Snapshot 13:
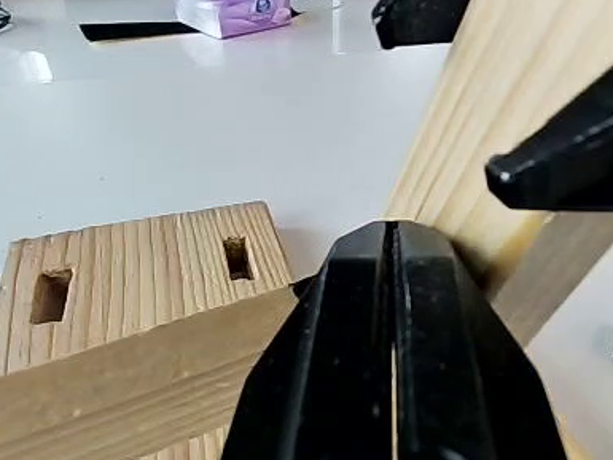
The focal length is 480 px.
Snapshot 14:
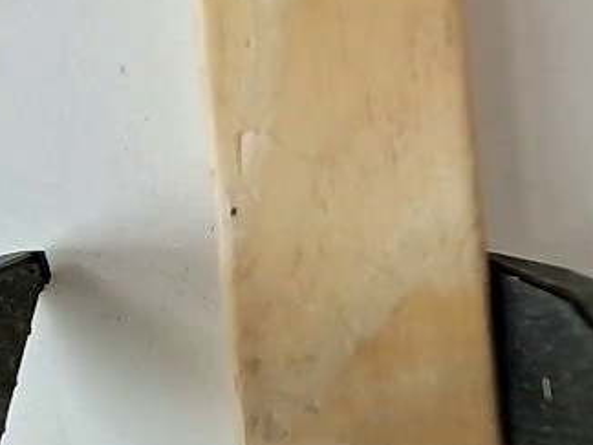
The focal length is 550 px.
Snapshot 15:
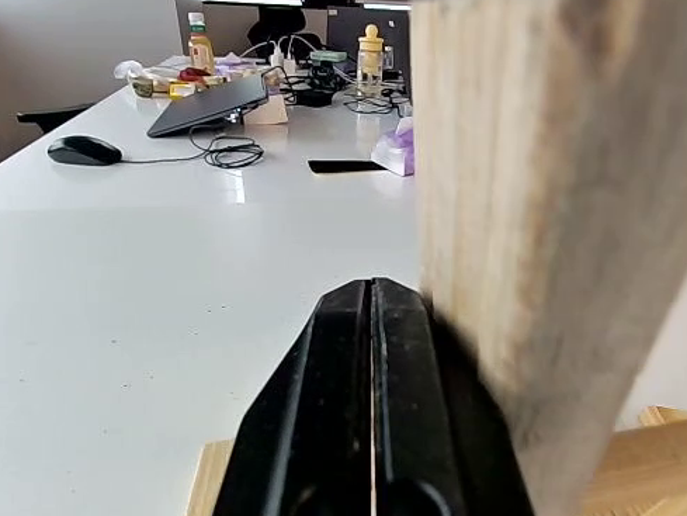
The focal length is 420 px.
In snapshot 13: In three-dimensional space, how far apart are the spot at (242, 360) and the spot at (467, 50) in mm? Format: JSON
{"answer_mm": 80}
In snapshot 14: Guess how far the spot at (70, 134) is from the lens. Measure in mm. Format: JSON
{"answer_mm": 99}
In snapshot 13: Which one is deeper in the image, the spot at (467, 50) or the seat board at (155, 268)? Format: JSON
{"answer": "seat board at (155, 268)"}
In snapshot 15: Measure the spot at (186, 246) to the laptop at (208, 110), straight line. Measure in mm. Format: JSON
{"answer_mm": 489}
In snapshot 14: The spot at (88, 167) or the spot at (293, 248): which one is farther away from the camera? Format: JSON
{"answer": "spot at (88, 167)"}
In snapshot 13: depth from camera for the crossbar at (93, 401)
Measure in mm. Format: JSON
{"answer_mm": 106}
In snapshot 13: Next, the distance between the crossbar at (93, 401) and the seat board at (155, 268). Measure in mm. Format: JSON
{"answer_mm": 153}
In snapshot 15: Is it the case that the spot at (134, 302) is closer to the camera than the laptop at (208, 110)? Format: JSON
{"answer": true}
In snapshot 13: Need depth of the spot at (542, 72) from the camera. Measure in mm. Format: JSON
{"answer_mm": 74}
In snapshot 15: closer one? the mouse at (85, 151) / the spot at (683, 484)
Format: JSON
{"answer": "spot at (683, 484)"}
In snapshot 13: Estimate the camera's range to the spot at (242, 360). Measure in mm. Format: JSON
{"answer_mm": 108}
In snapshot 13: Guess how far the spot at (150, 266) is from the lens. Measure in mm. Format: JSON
{"answer_mm": 256}
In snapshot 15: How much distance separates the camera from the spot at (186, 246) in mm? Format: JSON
{"answer_mm": 467}
